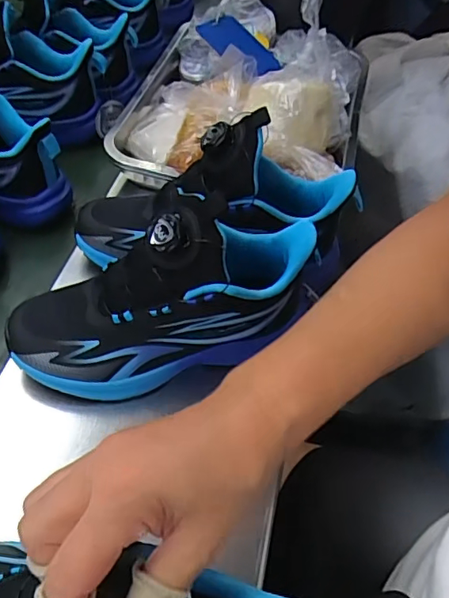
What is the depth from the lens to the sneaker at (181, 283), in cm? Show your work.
Edges: (69, 396), (304, 219)
True span across the view ≈ 23.1 cm
Span in pixels = √((304 − 69)² + (396 − 219)²) = 294 px
Focal length ≈ 520 px
Depth = focal length × true span / span in pixels = 520 × 23.1 / 294 = 40.9 cm
